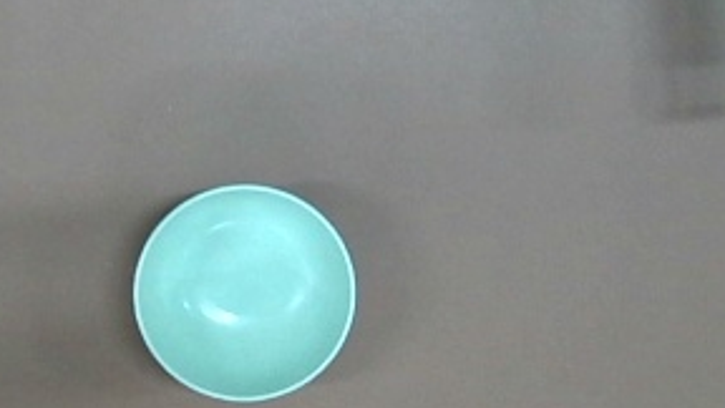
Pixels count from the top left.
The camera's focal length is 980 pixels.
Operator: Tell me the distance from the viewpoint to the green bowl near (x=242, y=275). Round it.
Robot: About 25 inches from the camera.
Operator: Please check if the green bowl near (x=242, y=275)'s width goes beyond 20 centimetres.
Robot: no
